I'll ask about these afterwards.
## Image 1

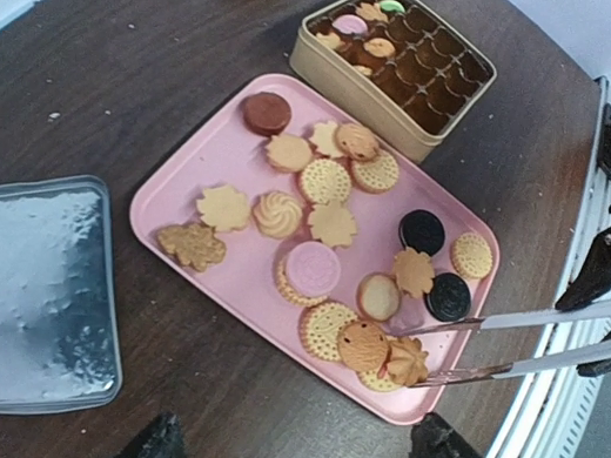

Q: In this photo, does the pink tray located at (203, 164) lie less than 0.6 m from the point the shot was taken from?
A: yes
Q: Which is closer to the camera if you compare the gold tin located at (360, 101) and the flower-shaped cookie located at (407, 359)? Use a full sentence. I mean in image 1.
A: Comparing the gold tin located at (360, 101) with the flower-shaped cookie located at (407, 359), the nearer to the camera is the flower-shaped cookie.
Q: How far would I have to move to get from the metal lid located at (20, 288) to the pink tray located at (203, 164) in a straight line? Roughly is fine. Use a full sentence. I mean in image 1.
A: Between the metal lid located at (20, 288) and the pink tray located at (203, 164), the distance is 0.19 m.
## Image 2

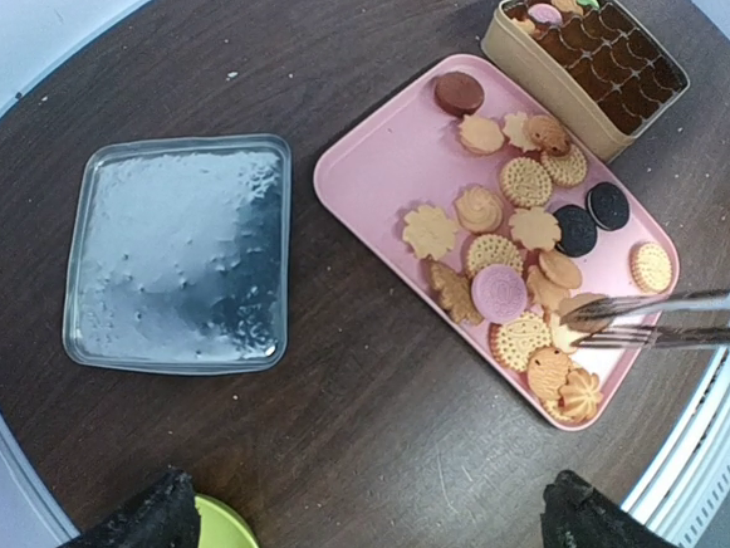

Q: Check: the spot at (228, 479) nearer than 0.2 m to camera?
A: no
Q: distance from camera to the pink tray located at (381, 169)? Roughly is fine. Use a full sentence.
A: The scene depth at the pink tray located at (381, 169) is 0.34 m.
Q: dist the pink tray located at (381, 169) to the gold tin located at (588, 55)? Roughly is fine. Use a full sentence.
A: The Euclidean distance from the pink tray located at (381, 169) to the gold tin located at (588, 55) measures 0.24 m.
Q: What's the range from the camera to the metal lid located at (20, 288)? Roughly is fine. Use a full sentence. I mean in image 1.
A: The range from the camera to the metal lid located at (20, 288) is 0.26 m.
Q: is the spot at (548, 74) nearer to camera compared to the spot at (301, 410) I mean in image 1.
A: no
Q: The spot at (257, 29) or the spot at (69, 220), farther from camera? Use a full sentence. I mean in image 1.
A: Comparing the spot at (69, 220) and the spot at (257, 29), the more distant object is the spot at (257, 29).
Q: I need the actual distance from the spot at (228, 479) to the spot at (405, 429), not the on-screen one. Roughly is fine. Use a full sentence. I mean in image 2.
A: Between the spot at (228, 479) and the spot at (405, 429), the distance is 0.14 m.
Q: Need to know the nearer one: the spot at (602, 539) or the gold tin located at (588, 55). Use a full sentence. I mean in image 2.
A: Between the spot at (602, 539) and the gold tin located at (588, 55), the lens is nearest to the spot at (602, 539).
